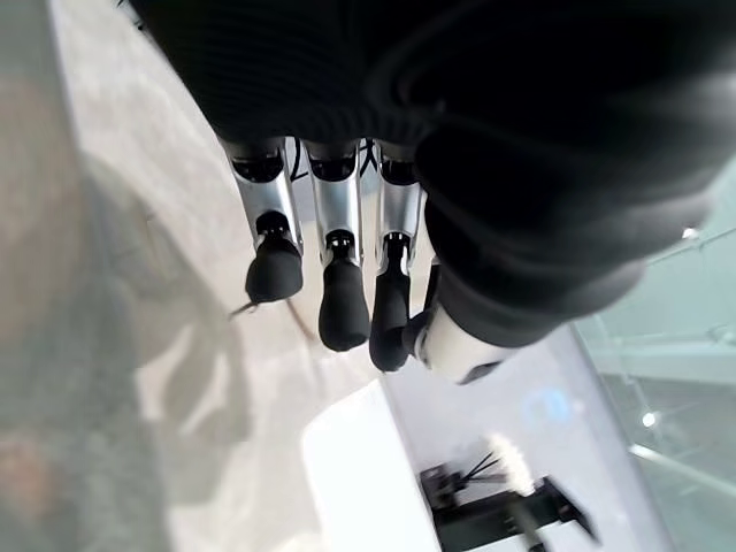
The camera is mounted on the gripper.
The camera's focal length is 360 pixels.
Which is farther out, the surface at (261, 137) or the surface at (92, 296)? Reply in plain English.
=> The surface at (92, 296).
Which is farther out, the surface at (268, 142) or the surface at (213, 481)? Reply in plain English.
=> The surface at (213, 481).
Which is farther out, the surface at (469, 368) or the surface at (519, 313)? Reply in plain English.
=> The surface at (469, 368).
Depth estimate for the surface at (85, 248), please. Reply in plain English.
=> The depth is 13cm.
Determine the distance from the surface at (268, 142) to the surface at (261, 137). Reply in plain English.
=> That's roughly 2cm.
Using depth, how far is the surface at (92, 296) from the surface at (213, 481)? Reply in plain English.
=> About 8cm, straight-line.
